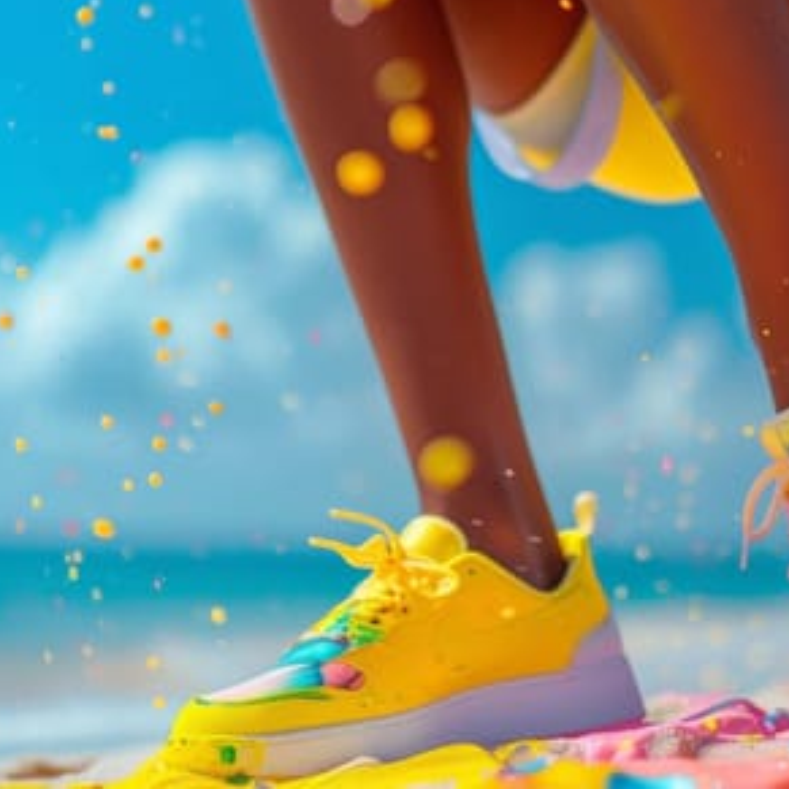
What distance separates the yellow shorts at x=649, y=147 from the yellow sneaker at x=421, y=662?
approximately 0.42 m

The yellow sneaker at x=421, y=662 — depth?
approximately 1.39 m

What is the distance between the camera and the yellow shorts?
approximately 1.65 m

